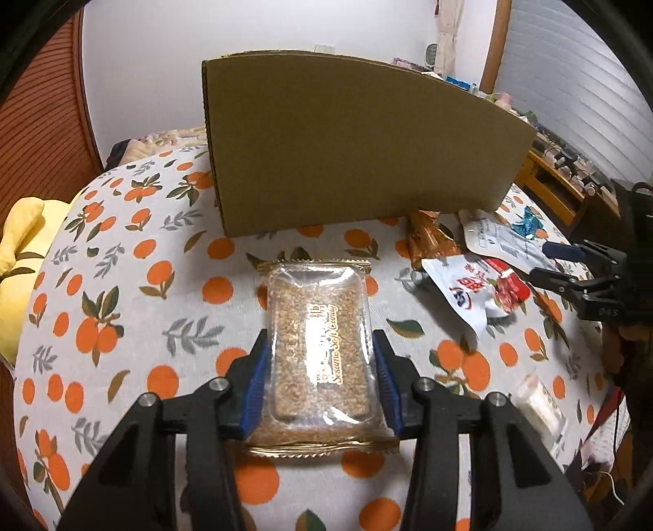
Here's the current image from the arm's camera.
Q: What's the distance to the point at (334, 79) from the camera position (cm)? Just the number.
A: 10.3
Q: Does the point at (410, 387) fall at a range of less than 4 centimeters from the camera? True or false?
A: false
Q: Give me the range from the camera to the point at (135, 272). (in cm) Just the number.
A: 14.3
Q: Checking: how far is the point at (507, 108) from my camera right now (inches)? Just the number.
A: 40.5
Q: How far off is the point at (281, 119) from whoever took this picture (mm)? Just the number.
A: 116
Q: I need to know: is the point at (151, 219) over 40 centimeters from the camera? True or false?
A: false
